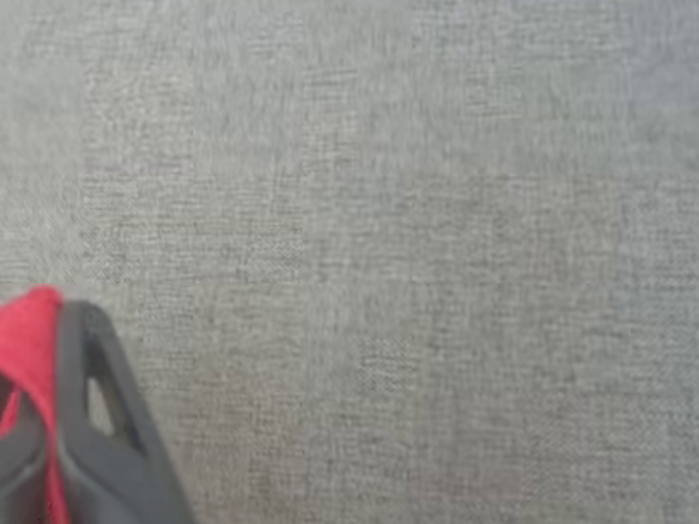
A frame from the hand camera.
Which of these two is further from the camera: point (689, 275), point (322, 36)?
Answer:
point (322, 36)
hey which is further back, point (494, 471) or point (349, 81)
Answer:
point (349, 81)
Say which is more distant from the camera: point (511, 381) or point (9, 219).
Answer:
point (9, 219)
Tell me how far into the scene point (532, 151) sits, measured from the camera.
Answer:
19.9 cm
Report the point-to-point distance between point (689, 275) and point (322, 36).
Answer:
10.1 cm
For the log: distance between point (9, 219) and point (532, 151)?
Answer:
12.4 cm
